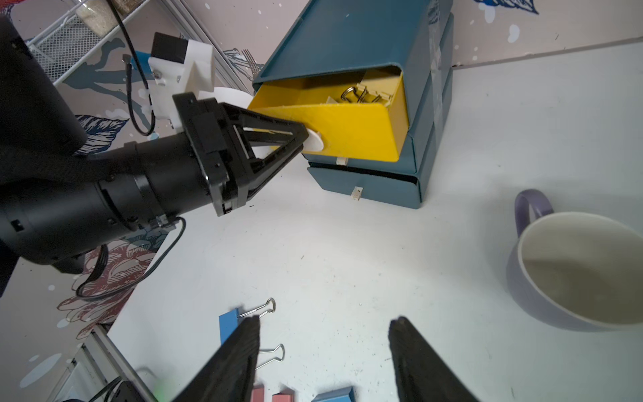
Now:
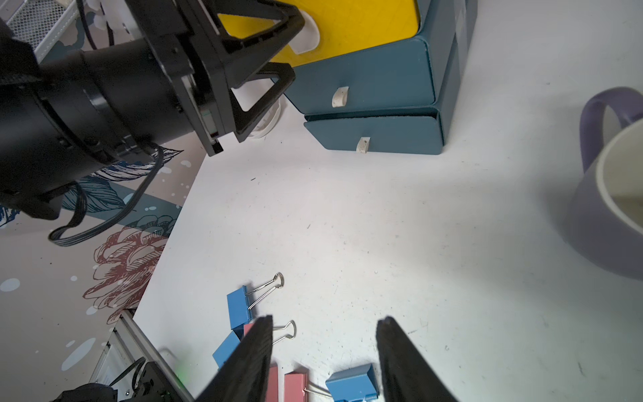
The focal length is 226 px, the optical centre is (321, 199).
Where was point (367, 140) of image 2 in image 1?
[360, 189]
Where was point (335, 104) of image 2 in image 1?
[338, 162]
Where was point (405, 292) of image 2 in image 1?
[384, 324]
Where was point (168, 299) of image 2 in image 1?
[151, 316]
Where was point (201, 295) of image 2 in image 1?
[189, 314]
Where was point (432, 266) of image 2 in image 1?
[407, 303]
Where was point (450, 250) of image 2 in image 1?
[422, 290]
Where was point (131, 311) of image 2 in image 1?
[104, 326]
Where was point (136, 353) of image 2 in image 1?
[108, 372]
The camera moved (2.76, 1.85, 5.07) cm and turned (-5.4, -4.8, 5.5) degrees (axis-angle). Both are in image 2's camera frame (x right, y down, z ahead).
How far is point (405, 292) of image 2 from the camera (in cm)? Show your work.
Same point in image 1: (384, 324)
Lens distortion: small, but non-square pixels can throw off triangulation
Depth ≈ 25.2 cm
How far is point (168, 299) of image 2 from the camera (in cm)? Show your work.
Same point in image 1: (151, 316)
Lens distortion: small, but non-square pixels can throw off triangulation
Depth ≈ 48.1 cm
